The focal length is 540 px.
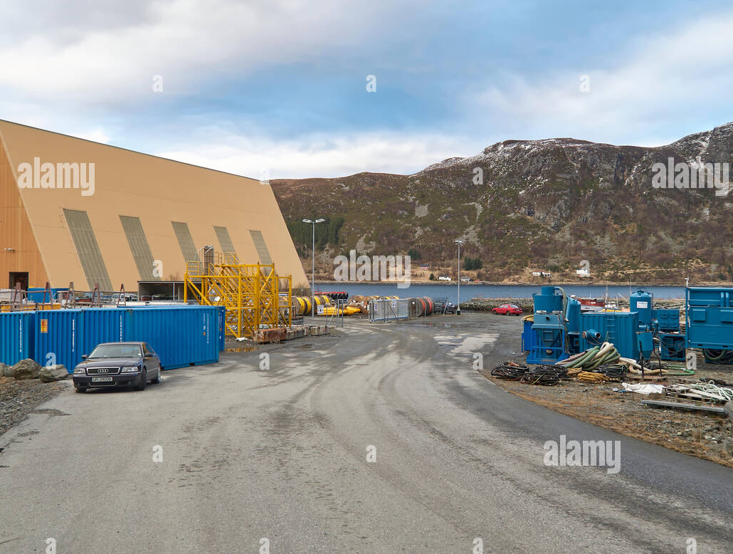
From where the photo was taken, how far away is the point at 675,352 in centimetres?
2335

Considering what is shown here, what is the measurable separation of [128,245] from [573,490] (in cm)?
4684

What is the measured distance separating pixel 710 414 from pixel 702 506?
733 cm

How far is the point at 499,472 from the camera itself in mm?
8622

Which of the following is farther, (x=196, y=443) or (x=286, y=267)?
(x=286, y=267)

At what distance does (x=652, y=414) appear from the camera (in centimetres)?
1358

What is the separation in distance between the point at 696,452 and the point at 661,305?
54984 millimetres

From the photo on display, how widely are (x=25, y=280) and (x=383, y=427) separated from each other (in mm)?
39343

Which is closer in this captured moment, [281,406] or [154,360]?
[281,406]

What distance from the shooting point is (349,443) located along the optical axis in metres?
10.3

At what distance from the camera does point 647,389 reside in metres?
16.4

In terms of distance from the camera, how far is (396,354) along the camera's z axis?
87.9 ft

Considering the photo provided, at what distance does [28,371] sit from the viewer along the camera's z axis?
18409 millimetres

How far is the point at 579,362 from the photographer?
19.9 meters

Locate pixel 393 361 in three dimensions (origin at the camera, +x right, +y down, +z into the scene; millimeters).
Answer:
(1245, 3857, 24329)

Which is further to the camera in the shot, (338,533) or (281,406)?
(281,406)

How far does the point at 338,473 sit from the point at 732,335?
1993 cm

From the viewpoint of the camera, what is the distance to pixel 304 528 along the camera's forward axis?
6303 mm

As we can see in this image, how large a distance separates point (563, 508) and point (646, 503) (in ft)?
4.26

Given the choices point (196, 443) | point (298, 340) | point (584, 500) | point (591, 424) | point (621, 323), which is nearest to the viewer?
point (584, 500)

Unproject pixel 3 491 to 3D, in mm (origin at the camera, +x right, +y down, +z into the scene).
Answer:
(-5334, 3157, 7823)

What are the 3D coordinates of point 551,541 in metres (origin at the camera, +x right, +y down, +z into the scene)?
(2.09, 2.99, 5.93)

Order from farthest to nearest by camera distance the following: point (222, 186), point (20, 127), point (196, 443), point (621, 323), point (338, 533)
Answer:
1. point (222, 186)
2. point (20, 127)
3. point (621, 323)
4. point (196, 443)
5. point (338, 533)
